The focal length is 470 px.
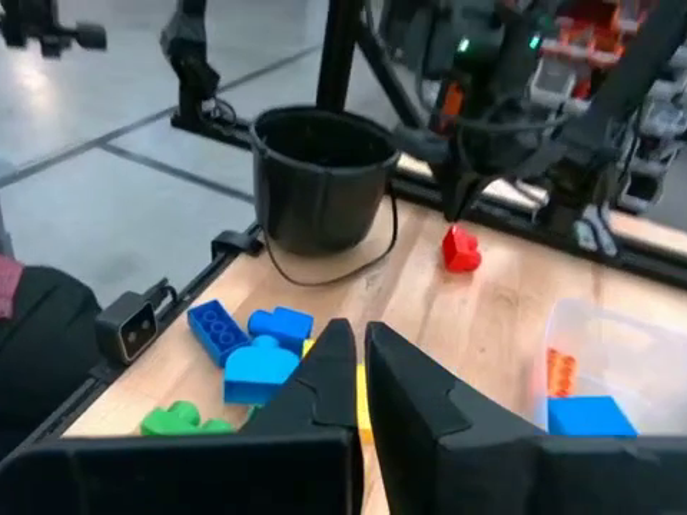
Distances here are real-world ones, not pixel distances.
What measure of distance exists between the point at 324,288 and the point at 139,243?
1504mm

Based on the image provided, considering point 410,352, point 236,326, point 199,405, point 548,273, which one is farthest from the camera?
point 548,273

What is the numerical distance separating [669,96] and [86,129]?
278.8cm

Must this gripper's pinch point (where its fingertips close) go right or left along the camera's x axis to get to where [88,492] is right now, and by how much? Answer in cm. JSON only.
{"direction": "left", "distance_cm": 2.5}

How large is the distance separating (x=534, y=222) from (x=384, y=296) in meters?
0.294

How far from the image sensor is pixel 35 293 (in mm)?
667

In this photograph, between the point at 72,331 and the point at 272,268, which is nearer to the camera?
the point at 272,268

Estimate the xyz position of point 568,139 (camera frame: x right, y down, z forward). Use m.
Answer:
(0.284, -0.149, 0.595)

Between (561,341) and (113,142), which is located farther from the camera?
(113,142)

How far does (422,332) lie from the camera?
19.41 inches

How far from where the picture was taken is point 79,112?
8.613 ft

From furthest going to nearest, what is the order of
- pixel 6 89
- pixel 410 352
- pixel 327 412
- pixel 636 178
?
pixel 6 89 → pixel 636 178 → pixel 410 352 → pixel 327 412

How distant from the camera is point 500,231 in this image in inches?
26.93

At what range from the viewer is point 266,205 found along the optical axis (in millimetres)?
518

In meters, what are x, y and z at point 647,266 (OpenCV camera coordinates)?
(0.413, 0.013, 0.645)

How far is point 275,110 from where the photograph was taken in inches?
22.15

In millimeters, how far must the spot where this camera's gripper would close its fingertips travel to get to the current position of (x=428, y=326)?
407

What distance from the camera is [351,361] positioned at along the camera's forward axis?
0.267 feet

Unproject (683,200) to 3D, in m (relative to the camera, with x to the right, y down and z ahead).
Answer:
(2.118, -0.352, 2.967)

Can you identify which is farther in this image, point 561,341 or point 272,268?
point 272,268

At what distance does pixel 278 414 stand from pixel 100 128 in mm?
2918

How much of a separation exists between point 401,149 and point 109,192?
196.3 centimetres

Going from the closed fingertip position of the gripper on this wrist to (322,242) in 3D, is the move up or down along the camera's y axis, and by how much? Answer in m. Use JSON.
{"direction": "up", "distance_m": 0.036}

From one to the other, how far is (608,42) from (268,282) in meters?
2.079

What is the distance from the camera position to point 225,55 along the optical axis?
370.0 centimetres

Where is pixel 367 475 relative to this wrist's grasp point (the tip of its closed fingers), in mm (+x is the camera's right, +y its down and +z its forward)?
(13, 150, 247)

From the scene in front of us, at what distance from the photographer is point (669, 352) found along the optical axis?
17.31 inches
